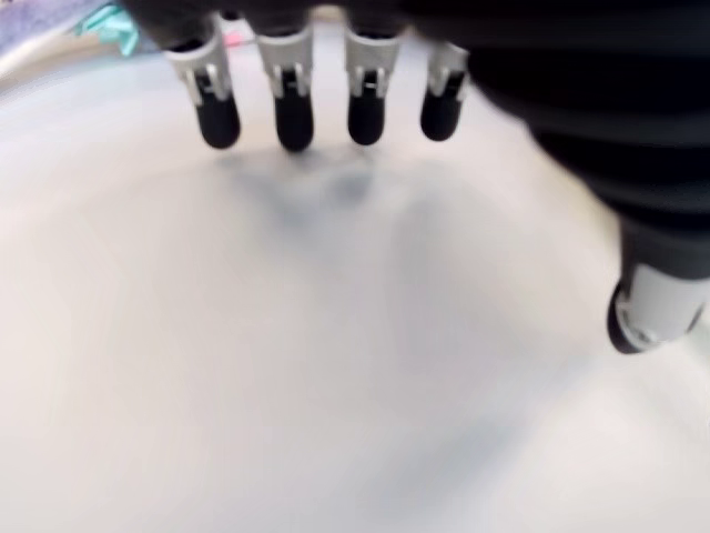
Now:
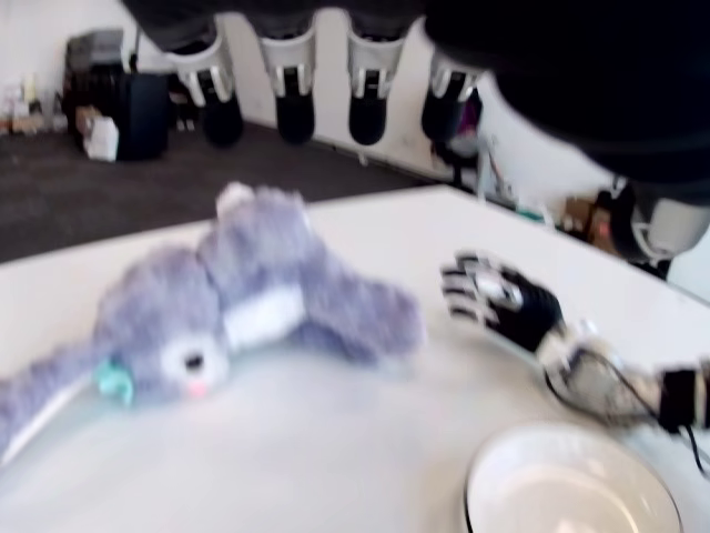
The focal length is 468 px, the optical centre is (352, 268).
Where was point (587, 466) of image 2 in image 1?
out of view
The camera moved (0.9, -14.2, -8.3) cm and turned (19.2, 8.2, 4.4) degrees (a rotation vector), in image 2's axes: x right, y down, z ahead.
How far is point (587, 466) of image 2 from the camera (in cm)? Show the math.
Match in image 1: out of view, so can't triangulate
Depth by eye ~ 31.1 cm
